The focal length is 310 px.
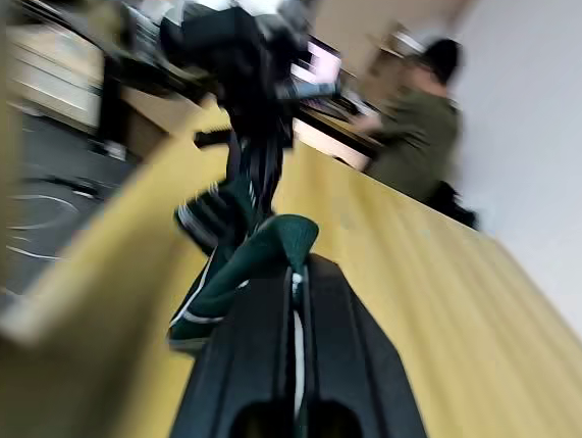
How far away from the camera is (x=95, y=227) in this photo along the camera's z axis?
0.395 m

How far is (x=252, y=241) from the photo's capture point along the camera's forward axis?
10.2cm

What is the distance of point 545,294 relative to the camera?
0.850 metres

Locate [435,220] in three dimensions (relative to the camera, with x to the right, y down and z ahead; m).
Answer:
(0.456, 0.004, 0.963)

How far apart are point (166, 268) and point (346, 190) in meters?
0.567

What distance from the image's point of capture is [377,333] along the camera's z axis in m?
0.063

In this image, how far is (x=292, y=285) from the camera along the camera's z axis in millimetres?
76

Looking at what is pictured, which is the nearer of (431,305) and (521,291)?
(431,305)

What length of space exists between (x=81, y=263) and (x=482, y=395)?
0.577 m

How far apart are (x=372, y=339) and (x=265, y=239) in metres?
0.047

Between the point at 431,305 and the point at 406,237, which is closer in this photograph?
the point at 431,305

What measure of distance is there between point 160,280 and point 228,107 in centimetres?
21.8

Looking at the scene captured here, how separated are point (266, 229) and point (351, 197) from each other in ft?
2.451

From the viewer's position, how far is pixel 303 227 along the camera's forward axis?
95 millimetres

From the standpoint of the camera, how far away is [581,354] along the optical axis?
67.4 centimetres

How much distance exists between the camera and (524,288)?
2.740 ft

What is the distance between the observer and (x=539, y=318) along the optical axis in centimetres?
73.1

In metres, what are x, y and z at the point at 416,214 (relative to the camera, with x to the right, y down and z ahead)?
(0.377, -0.012, 0.921)

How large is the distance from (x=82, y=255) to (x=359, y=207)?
608 millimetres

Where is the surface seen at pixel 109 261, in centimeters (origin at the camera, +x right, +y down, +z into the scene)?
(-21.1, 5.0, 36.5)
